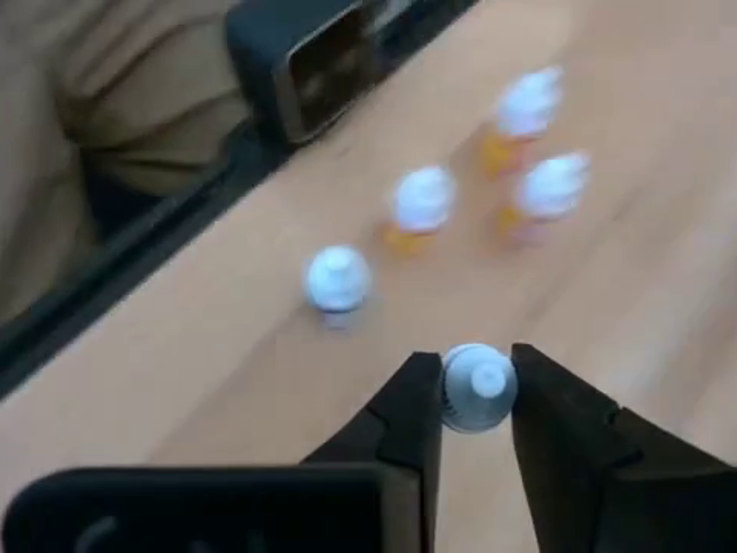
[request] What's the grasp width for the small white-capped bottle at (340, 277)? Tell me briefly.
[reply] About 0.020 m across.
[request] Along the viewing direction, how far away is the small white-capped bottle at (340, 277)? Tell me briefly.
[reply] Its depth is about 0.140 m.
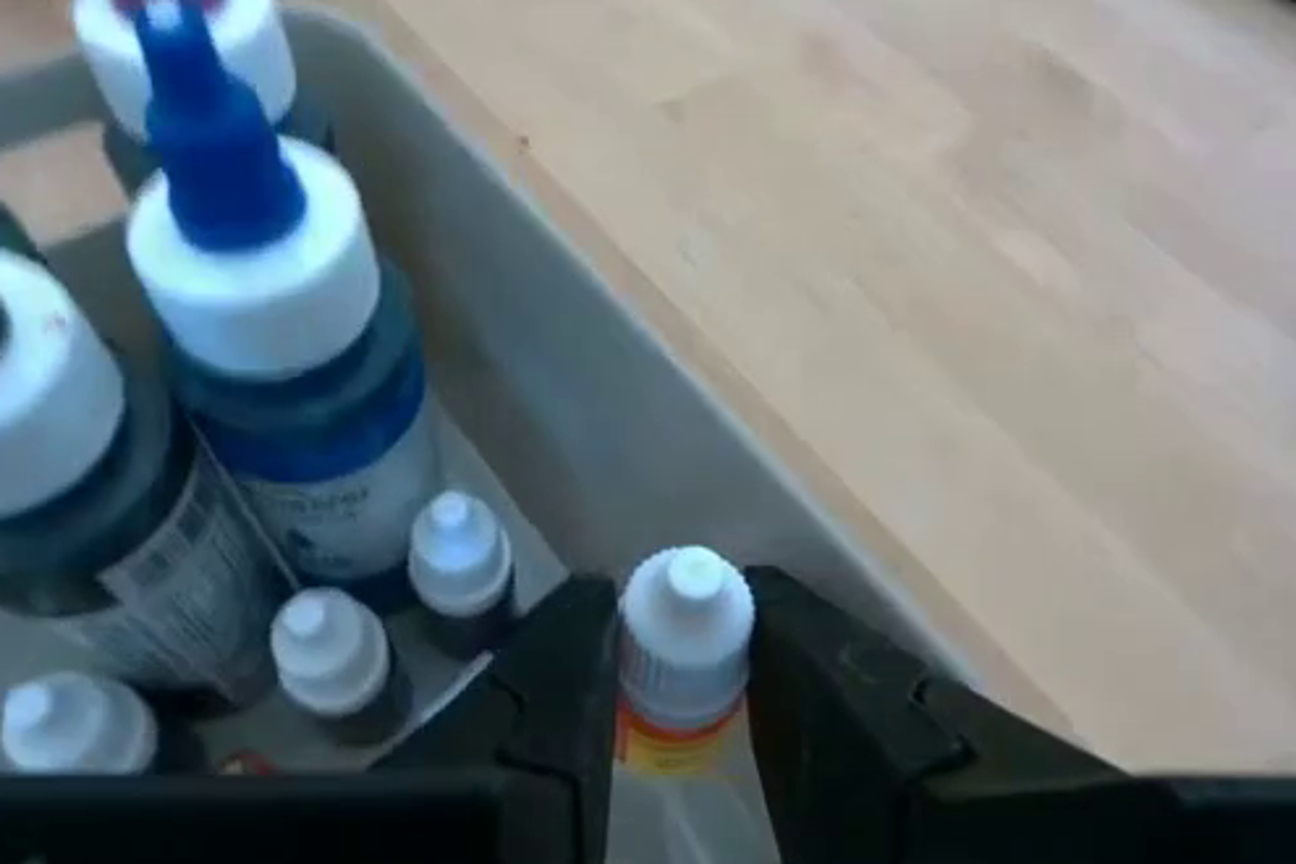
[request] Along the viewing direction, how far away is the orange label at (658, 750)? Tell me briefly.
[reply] Its depth is about 0.104 m.
